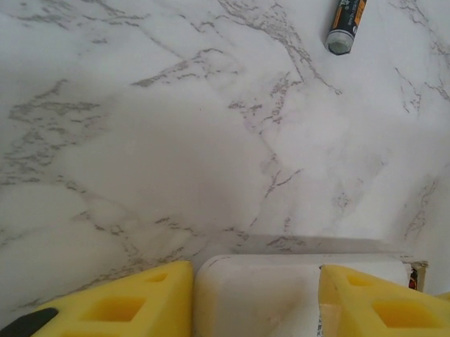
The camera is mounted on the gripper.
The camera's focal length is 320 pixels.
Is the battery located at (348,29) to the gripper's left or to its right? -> Right.
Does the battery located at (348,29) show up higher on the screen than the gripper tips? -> Yes.
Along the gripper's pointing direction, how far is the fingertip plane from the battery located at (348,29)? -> About 5.8 centimetres.
